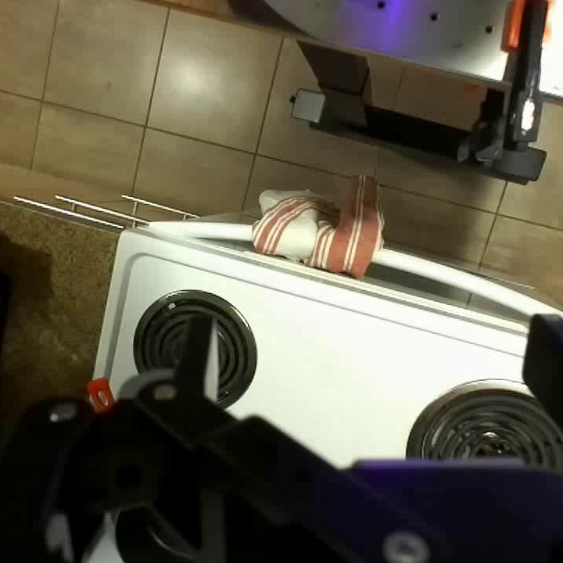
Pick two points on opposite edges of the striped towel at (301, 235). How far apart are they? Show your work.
Physical span ≈ 20.1 cm
Opposite edges: (253, 243), (383, 223)
Apparent span = √((383 − 253)² + (243 − 223)²) = 132 px
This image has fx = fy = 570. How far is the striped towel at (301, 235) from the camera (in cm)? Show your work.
Depth = focal length × physical span ÷ apparent span = 570 × 20.1 ÷ 132 = 86.8 cm
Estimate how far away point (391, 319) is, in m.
0.780
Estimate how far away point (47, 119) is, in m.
1.756
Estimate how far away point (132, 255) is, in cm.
83.1
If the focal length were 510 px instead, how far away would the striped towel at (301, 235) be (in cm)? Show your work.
Depth = focal length × physical span ÷ apparent span = 510 × 20.1 ÷ 132 = 77.7 cm
